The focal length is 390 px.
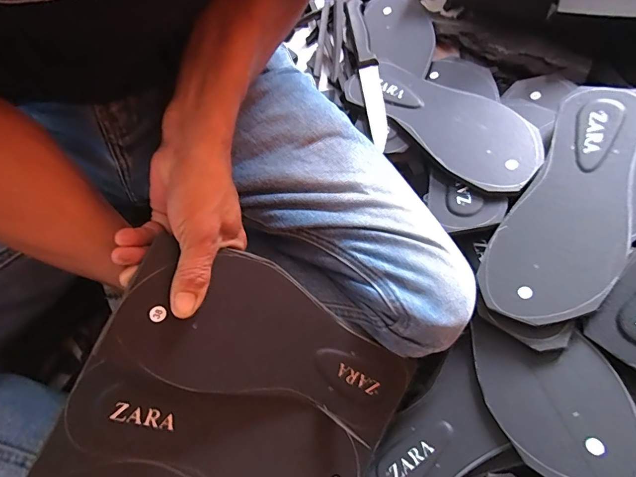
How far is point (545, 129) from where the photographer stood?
397 millimetres

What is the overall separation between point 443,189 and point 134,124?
313 millimetres

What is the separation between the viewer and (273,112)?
14.73 inches

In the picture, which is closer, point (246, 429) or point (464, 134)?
point (246, 429)

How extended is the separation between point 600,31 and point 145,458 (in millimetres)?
614

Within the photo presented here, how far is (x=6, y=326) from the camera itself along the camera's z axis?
37.4cm

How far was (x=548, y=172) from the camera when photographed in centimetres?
37.6

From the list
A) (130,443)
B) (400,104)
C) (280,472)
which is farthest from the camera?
(400,104)

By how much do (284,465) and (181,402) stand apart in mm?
104

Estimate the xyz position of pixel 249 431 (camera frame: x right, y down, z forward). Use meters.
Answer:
(-0.056, 0.157, 0.316)

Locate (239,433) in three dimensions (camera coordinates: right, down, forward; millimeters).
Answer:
(-63, 157, 313)

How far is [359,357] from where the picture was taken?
33.5cm

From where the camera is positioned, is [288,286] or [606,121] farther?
[606,121]

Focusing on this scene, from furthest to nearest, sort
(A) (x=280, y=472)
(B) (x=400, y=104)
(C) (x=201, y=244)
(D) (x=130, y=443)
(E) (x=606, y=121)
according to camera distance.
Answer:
(B) (x=400, y=104) > (E) (x=606, y=121) > (A) (x=280, y=472) > (D) (x=130, y=443) > (C) (x=201, y=244)

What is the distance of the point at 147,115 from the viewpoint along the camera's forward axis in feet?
1.14

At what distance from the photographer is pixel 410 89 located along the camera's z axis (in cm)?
47.3

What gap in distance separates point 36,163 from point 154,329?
13.6cm

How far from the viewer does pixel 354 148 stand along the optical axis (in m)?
0.37

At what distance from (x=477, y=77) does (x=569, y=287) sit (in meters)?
0.28

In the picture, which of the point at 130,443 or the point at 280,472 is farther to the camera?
the point at 280,472

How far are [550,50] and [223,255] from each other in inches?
18.46

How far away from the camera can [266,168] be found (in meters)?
0.36

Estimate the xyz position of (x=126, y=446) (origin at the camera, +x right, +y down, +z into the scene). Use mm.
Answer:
(-141, 154, 289)
